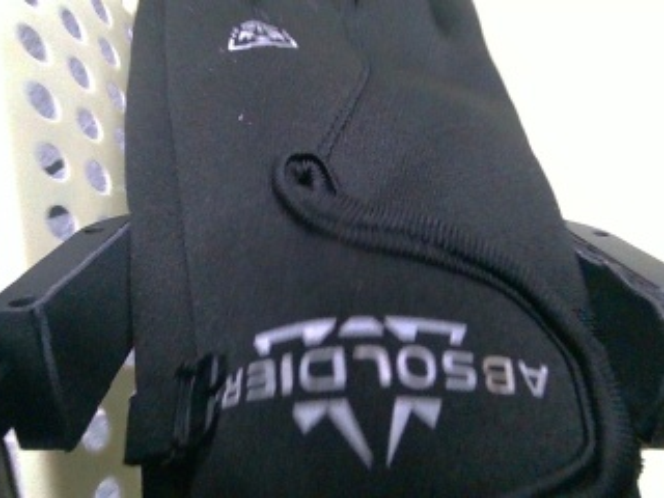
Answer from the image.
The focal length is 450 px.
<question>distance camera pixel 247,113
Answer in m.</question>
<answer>roughly 0.082 m</answer>
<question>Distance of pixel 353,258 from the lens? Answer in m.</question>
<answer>roughly 0.066 m</answer>
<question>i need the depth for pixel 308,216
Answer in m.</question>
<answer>roughly 0.069 m</answer>
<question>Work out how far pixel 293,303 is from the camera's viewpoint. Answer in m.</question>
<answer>roughly 0.064 m</answer>
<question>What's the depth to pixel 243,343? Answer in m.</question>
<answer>roughly 0.064 m</answer>
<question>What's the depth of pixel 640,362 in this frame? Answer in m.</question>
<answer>roughly 0.072 m</answer>
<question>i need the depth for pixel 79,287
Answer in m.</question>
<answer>roughly 0.071 m</answer>
